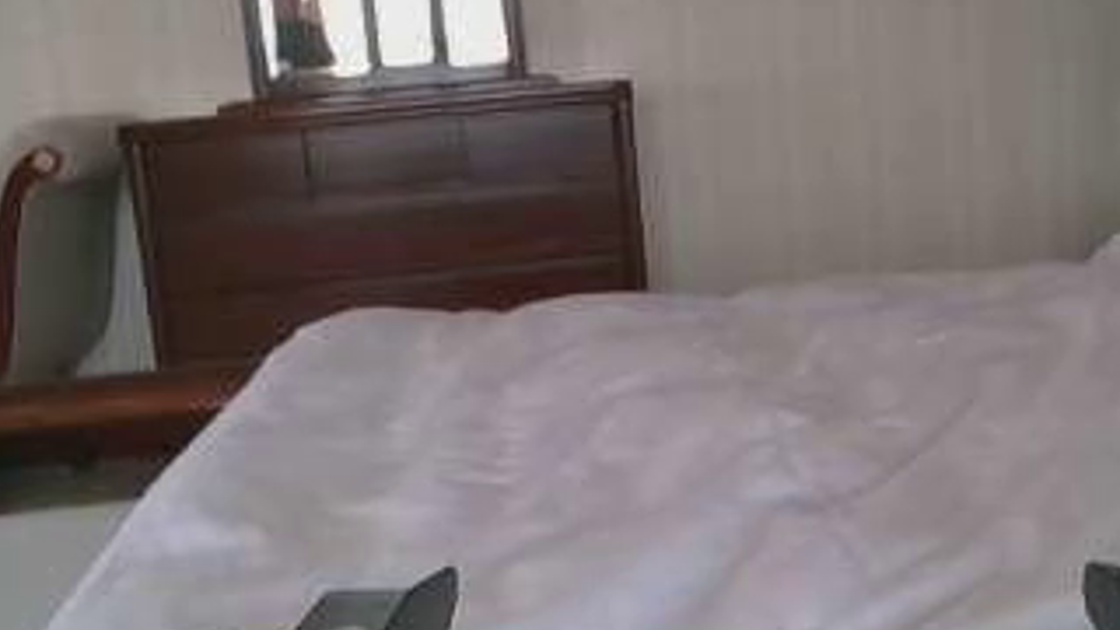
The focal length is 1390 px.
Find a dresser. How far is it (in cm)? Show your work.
Pixel: (285, 215)
Edges: (143, 248), (634, 170)
Apparent size = sqrt((634 - 143)^2 + (248 - 170)^2) = 497 px
True size: about 113.8 cm
Depth = focal length * true size / apparent size = 1390 * 113.8 / 497 = 318.3 cm
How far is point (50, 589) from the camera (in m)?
1.39
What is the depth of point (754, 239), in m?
3.85
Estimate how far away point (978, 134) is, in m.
3.90
